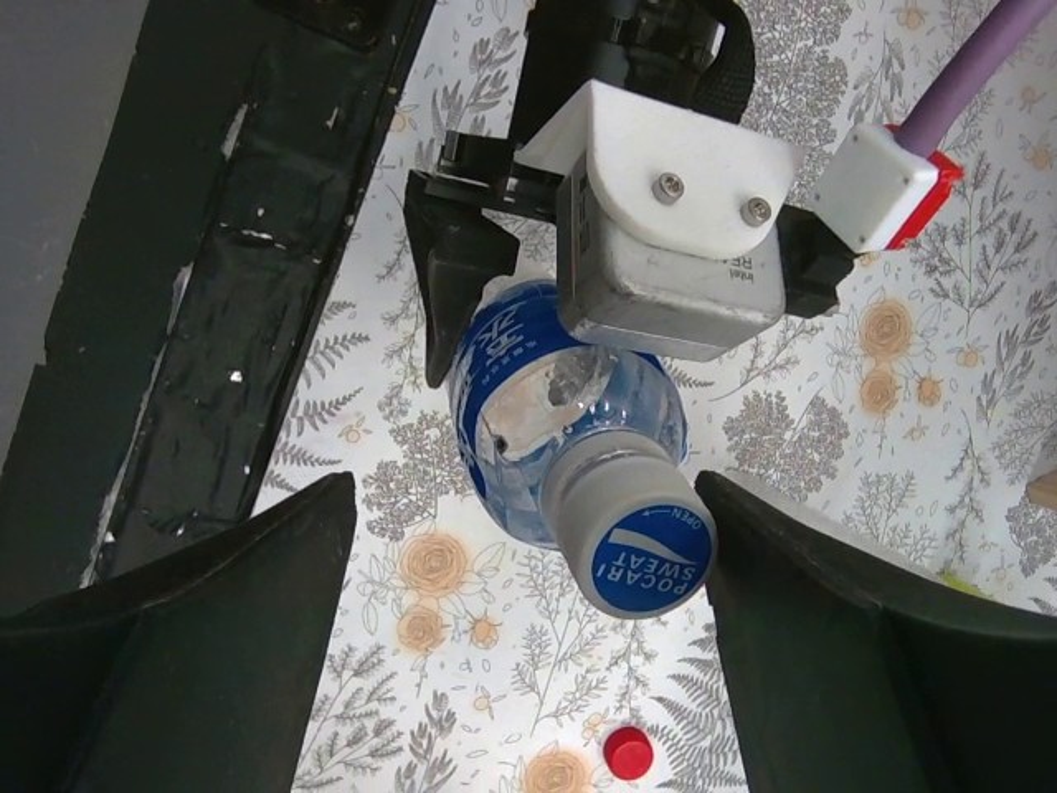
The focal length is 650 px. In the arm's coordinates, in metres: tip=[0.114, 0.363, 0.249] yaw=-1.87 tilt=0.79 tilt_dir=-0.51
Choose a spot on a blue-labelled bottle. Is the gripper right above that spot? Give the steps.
Blue-labelled bottle: at (570, 428)
Going straight down, the gripper lands at: (523, 487)
Error right in the picture ≈ 0.012 m
Error up in the picture ≈ 0.013 m
Picture right, in the arm's axes = (cos(yaw), sin(yaw)) = (cos(-1.87), sin(-1.87)) = (-0.295, -0.956)
Picture up, in the arm's axes = (-sin(yaw), cos(yaw)) = (0.956, -0.295)
Move = error right × picture right + error up × picture up = 0.012 × (-0.295, -0.956) + 0.013 × (0.956, -0.295) = (0.009, -0.015) m
Goal = tip + move = (0.114, 0.363) + (0.009, -0.015) = (0.123, 0.348) m
Length of the move = √(0.009² + (-0.015)²) = 0.017 m
Lined up (within 0.02 m)? 0.017 < 0.02, so yes
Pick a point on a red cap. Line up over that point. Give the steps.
Red cap: at (630, 752)
Going straight down, the gripper lands at: (523, 487)
Error right in the picture ≈ 0.113 m
Error up in the picture ≈ -0.234 m
Picture right, in the arm's axes = (cos(yaw), sin(yaw)) = (cos(-1.87), sin(-1.87)) = (-0.295, -0.956)
Picture up, in the arm's axes = (-sin(yaw), cos(yaw)) = (0.956, -0.295)
Move = error right × picture right + error up × picture up = 0.113 × (-0.295, -0.956) + (-0.234) × (0.956, -0.295) = (-0.257, -0.039) m
Goal = tip + move = (0.114, 0.363) + (-0.257, -0.039) = (-0.143, 0.324) m
Length of the move = √((-0.257)² + (-0.039)²) = 0.260 m
Lined up to begin with (within 0.02 m)? 0.260 ≥ 0.02, so no
